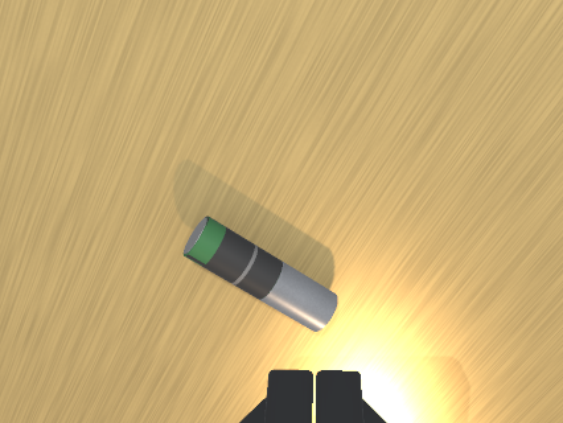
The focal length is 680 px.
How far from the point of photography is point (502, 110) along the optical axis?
0.629 ft

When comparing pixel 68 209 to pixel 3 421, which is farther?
pixel 3 421

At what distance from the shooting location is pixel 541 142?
19.6 centimetres

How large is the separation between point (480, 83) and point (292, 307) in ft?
0.283

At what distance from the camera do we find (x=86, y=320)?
0.777ft

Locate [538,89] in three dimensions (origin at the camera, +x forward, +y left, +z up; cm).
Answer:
(18.8, -7.1, 3.4)

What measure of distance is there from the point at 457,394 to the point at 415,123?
0.363ft

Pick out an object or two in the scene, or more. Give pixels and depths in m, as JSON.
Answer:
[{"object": "battery", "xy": [261, 274], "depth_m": 0.208}]

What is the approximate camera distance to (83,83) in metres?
0.193

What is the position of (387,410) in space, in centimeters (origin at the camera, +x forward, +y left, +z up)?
(25.4, -4.0, -7.5)

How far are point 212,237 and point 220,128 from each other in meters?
0.032

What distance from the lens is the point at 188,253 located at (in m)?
0.204

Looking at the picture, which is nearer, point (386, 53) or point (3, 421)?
point (386, 53)

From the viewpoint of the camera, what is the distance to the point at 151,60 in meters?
0.189

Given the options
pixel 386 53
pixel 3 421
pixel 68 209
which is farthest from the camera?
pixel 3 421

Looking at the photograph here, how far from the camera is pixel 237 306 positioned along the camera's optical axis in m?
0.231

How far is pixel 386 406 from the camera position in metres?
0.253

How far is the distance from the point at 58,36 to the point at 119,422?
0.488 feet
